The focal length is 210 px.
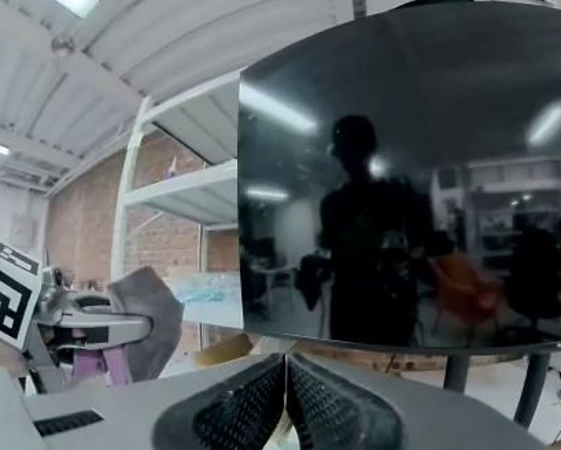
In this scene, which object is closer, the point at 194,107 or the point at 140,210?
the point at 194,107

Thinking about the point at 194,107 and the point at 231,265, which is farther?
the point at 231,265

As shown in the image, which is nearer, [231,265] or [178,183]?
[178,183]

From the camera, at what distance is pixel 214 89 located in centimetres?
73.7

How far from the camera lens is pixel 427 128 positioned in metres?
0.30

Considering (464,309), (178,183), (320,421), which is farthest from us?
(178,183)

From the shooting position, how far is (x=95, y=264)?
66.87 inches

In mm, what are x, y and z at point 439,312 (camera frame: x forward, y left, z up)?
(262, -255, -133)

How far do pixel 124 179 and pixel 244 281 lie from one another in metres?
0.77

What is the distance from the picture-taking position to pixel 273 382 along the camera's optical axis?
84mm

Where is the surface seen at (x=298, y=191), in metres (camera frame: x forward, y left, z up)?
(0.408, -0.035, 0.067)

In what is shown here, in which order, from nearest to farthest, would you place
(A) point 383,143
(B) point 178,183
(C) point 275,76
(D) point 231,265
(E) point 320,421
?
(E) point 320,421 < (A) point 383,143 < (C) point 275,76 < (B) point 178,183 < (D) point 231,265

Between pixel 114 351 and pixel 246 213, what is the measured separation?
358 mm

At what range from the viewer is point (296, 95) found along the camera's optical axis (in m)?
0.43

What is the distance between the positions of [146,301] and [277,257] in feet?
0.85

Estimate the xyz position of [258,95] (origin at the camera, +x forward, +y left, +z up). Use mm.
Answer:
(489, 56, 331)

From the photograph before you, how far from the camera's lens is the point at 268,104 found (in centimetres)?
47.0

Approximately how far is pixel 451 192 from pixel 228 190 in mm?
610

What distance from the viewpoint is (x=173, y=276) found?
23.13 inches

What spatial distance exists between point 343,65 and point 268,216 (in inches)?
14.52

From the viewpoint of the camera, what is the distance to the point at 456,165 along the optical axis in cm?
27.6

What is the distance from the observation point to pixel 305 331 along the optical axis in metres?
0.37

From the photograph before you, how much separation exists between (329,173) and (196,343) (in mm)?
1336
